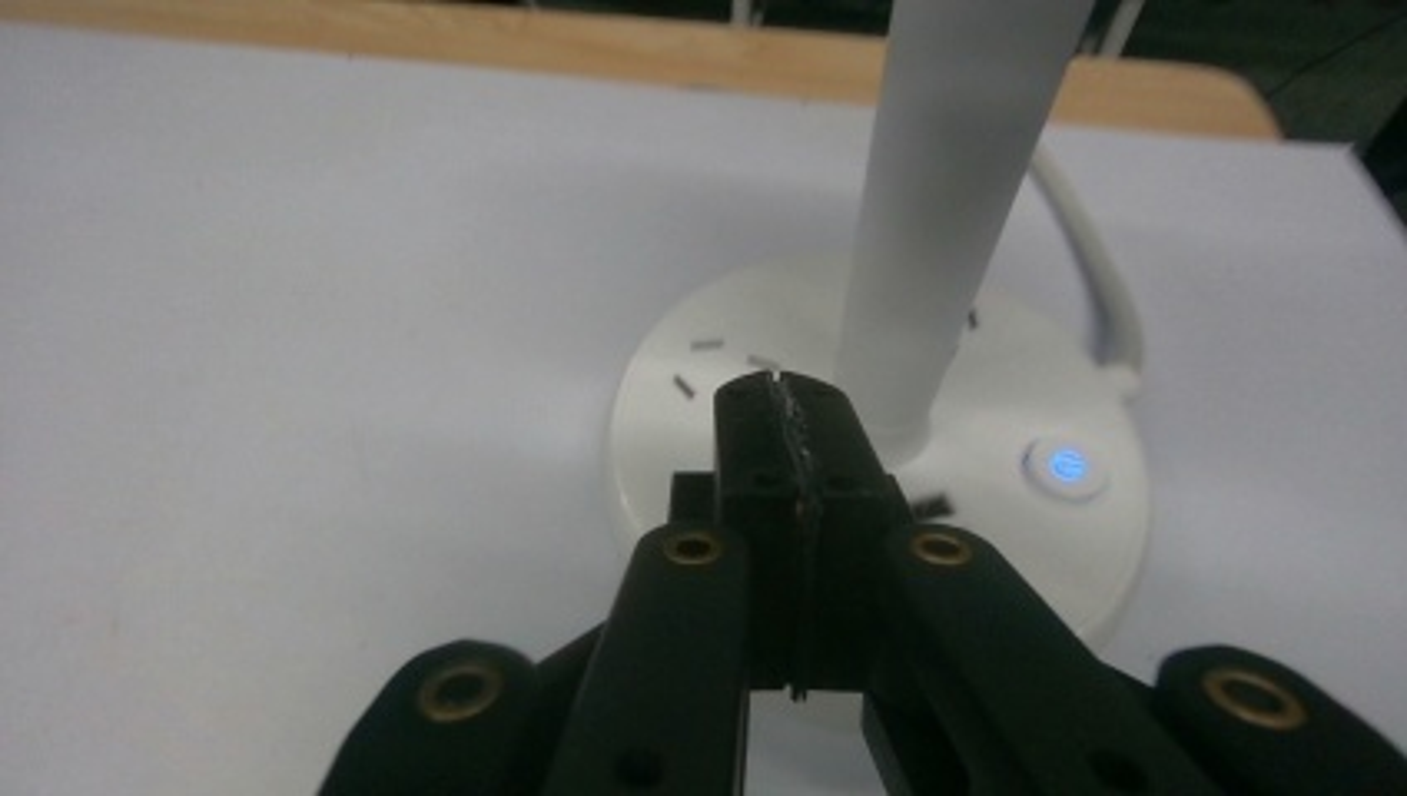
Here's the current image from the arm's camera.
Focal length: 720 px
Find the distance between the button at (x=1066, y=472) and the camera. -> 149 mm
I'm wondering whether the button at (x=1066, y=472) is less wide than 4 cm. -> Yes
